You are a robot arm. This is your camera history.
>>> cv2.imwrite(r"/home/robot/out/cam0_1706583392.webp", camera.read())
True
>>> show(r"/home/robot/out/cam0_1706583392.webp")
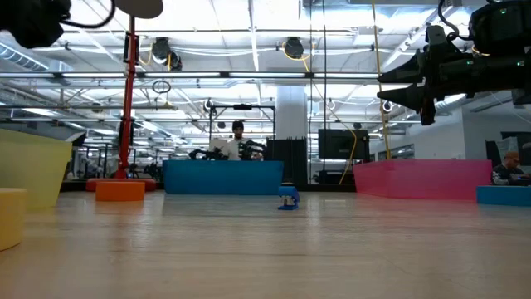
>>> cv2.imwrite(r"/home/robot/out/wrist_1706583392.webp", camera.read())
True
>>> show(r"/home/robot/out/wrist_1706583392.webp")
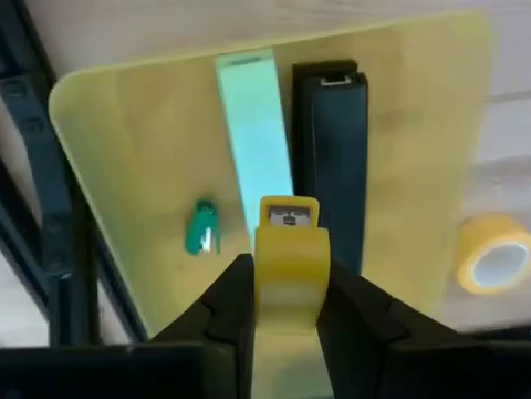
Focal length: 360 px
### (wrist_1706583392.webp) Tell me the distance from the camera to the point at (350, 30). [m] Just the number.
0.199

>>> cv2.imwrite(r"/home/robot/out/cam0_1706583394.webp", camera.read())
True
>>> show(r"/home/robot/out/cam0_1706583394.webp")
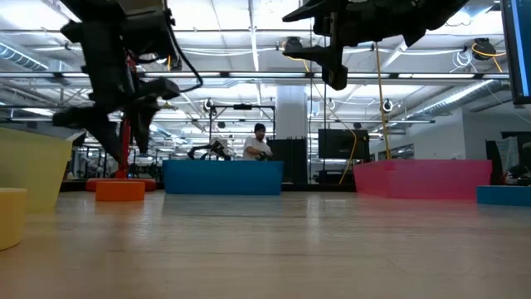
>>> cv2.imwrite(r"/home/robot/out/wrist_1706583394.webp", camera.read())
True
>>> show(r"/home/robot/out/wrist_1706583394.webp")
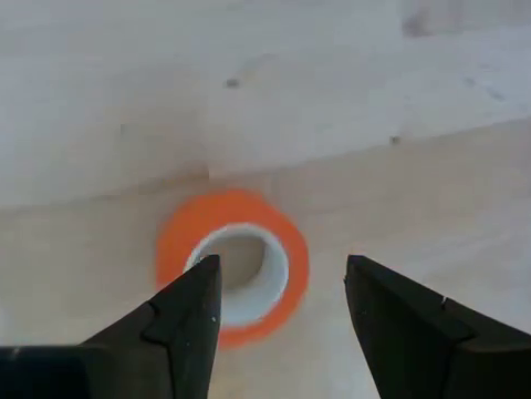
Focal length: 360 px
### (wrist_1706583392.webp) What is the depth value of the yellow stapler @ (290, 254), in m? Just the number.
0.085

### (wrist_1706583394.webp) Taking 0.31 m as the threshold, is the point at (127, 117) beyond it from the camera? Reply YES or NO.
NO

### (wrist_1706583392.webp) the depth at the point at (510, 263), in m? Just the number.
0.277

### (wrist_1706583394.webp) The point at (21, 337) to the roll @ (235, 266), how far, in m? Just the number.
0.092

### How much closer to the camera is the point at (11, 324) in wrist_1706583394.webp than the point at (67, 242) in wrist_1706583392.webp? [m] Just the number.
0.055

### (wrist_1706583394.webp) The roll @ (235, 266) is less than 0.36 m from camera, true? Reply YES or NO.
YES

